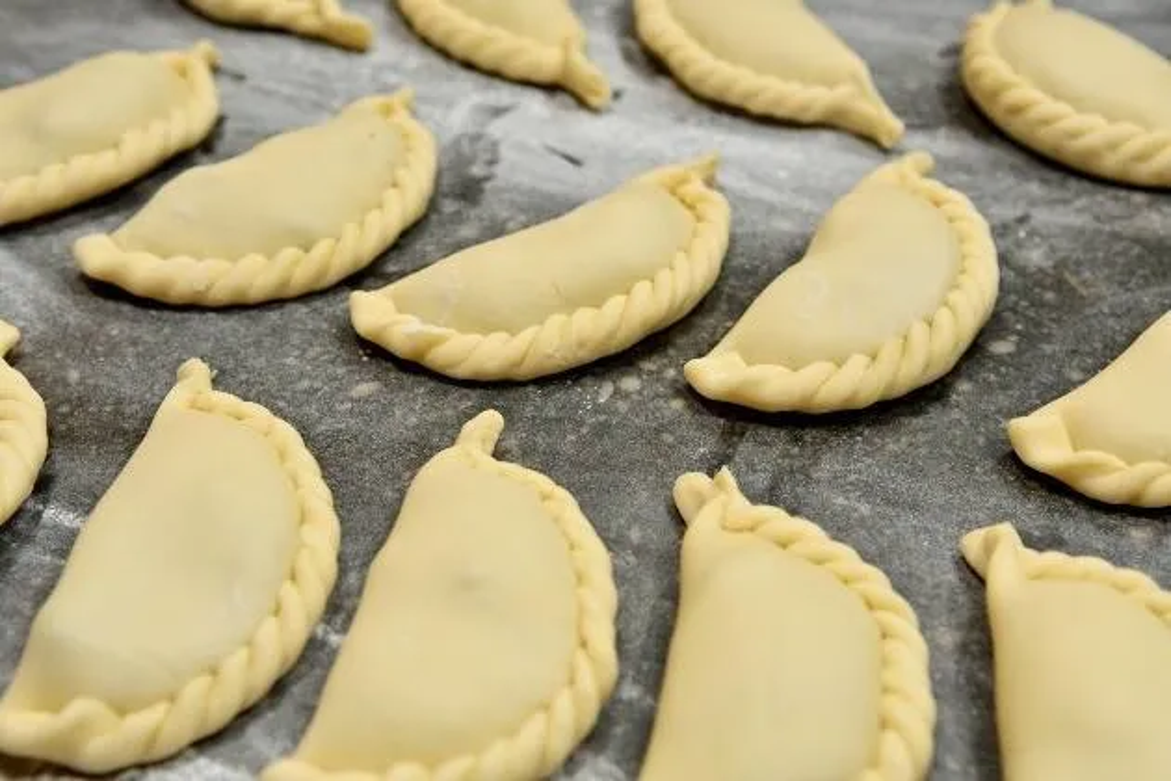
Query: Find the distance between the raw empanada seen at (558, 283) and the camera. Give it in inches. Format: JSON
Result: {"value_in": 24.0}
